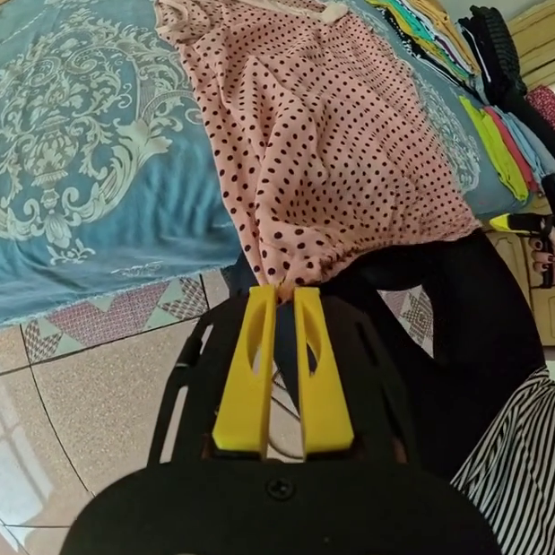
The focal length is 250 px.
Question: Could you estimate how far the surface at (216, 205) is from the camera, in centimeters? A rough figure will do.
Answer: 31 centimeters

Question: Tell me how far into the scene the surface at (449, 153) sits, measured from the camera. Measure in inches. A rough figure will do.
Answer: 21 inches

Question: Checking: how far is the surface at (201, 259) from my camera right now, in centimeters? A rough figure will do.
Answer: 44 centimeters

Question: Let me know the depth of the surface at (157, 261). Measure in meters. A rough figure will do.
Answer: 0.38 meters

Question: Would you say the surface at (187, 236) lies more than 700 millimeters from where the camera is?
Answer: no

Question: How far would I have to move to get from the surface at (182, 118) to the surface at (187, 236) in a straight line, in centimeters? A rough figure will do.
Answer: 16 centimeters

